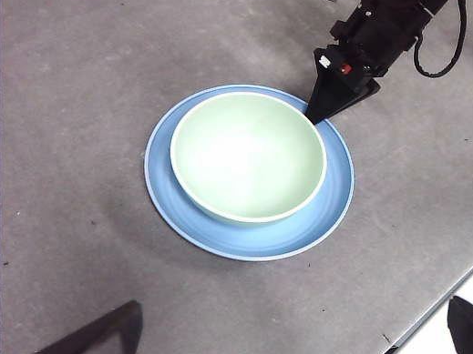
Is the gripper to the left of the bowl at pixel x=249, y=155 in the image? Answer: no
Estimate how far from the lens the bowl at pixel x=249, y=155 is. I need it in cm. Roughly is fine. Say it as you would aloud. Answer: forty-three centimetres
